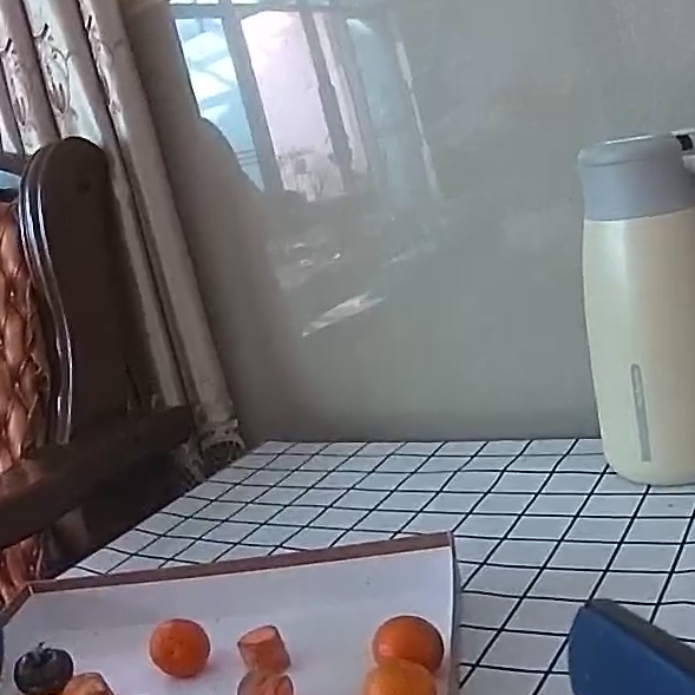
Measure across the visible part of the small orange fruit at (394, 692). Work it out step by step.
Actual size ≈ 4.1 cm
Endpoints: (362, 692), (437, 692)
Apparent size = 437 − 362 = 75 px
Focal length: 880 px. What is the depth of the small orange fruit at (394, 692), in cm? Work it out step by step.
Distance from the camera = focal length × actual size / apparent size = 880 × 4.1 / 75 = 48.1 cm
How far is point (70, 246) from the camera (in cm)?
96.5
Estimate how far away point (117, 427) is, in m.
0.965
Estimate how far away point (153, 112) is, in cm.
102.1
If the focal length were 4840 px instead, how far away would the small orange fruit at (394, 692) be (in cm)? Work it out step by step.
Distance from the camera = focal length × actual size / apparent size = 4840 × 4.1 / 75 = 264.6 cm
